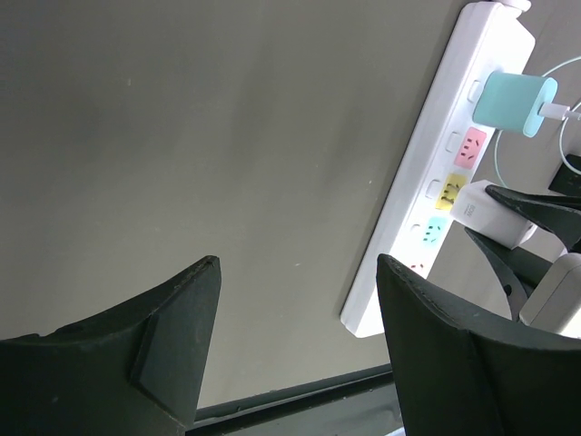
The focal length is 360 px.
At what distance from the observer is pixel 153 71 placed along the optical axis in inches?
6.90

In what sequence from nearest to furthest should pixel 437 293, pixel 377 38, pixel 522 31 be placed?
pixel 437 293, pixel 377 38, pixel 522 31

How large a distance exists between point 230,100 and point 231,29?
36 mm

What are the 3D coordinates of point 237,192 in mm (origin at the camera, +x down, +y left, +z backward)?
(-17, 38, -231)

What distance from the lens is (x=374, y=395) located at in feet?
1.600

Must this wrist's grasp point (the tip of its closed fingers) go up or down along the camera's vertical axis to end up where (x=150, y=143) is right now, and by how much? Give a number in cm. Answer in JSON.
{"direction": "up", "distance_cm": 5.9}

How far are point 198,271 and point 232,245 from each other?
0.412ft

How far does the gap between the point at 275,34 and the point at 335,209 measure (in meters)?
0.138

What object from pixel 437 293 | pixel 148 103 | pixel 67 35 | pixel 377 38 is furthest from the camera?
pixel 377 38

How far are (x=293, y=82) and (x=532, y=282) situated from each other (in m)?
0.204

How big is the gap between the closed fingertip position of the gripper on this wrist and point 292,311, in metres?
0.175

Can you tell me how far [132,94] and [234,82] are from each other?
56 mm

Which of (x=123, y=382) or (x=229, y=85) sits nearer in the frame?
(x=123, y=382)

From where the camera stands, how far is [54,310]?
0.197 metres

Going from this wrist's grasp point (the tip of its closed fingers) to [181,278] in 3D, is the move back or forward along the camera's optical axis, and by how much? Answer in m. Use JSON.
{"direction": "back", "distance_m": 0.035}

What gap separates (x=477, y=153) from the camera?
1.053 ft

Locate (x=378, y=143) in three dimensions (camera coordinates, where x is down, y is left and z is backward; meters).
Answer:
(-0.061, -0.067, -0.285)

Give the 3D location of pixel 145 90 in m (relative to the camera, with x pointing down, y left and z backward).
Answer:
(-0.064, 0.075, -0.177)

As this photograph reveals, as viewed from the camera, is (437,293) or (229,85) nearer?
(437,293)

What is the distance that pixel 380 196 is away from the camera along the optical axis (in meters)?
0.316

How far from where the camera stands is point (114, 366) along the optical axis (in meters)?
0.066

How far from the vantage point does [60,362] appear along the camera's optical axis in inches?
2.03

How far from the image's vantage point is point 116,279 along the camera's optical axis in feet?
0.688

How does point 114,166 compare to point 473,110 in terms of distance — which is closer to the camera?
point 114,166

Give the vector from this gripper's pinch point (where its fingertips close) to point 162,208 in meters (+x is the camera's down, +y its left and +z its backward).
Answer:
(-0.025, 0.078, -0.058)

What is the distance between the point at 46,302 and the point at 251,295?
5.24 inches

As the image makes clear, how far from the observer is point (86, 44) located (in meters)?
0.156
